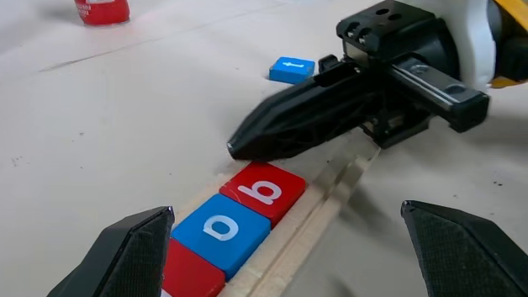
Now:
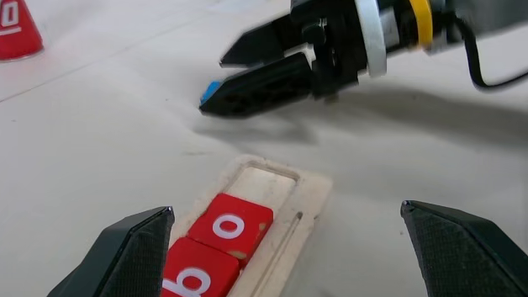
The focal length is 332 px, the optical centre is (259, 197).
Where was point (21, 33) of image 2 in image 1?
[114, 3]
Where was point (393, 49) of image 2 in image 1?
moved
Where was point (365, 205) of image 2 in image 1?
[418, 176]
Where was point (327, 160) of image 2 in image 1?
hidden
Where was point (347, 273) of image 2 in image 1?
[395, 228]
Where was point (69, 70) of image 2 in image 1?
[150, 38]
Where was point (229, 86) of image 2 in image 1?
moved
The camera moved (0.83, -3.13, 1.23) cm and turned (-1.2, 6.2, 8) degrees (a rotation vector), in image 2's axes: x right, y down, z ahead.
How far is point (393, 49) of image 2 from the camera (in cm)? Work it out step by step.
In image 1: it moved, so can't triangulate
Estimated depth ≈ 19.6 cm
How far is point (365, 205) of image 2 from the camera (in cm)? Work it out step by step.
In image 1: (418, 176)
Lens distortion: small
Corrected for the turn = (418, 176) rotated by (1.2, -6.2, -8) degrees = (372, 151)
Shift in y = 151 - 205 = -54 px
Pixels from centre = 151 - 197 = -46 px
Depth = (focal length × move down - pixels from centre × move ahead) / shift = (332 × (-3.13) - (-46) × 1.23) / (-54) = (-1039.16 - (-56.58)) / (-54) = -982.58 / (-54) = 18.2 cm
